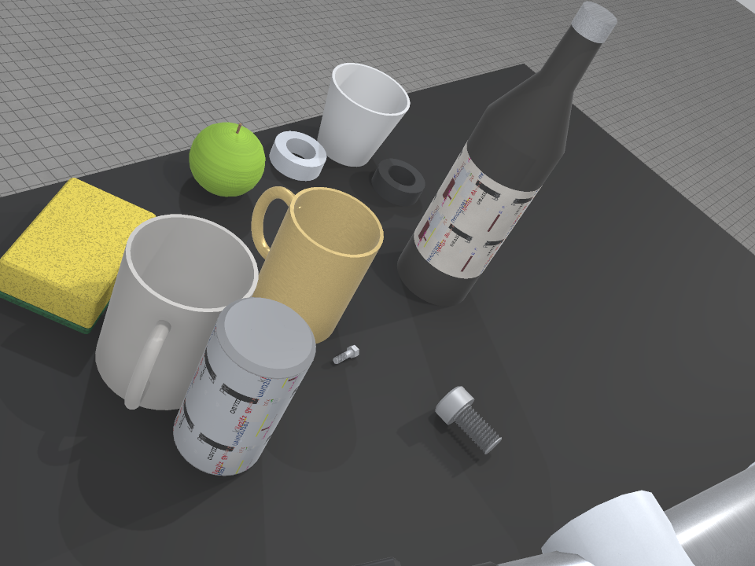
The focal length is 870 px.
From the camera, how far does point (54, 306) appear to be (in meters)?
0.632

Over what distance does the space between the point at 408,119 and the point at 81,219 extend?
1.591 ft

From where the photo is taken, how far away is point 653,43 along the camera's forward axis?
3.685m

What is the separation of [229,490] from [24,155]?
4.450ft

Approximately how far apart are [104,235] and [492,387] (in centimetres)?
35.8

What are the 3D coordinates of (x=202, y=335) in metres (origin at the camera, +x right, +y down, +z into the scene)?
(-0.116, 0.035, 0.576)

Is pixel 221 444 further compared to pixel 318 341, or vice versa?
pixel 318 341

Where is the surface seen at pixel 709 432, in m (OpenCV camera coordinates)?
(0.329, 0.148, 0.862)

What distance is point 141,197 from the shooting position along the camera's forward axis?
0.770m

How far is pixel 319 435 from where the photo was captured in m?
0.668

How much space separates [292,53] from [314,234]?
1.813 metres

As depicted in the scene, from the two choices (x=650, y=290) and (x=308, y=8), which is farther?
(x=308, y=8)

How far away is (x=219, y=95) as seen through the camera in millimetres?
2161

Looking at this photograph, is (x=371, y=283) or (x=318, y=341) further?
(x=371, y=283)

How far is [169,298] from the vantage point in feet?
2.194

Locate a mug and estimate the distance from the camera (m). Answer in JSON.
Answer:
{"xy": [140, 314], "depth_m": 0.566}

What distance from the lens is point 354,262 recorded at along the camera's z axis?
0.665 meters

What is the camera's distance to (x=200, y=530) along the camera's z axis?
1.887ft
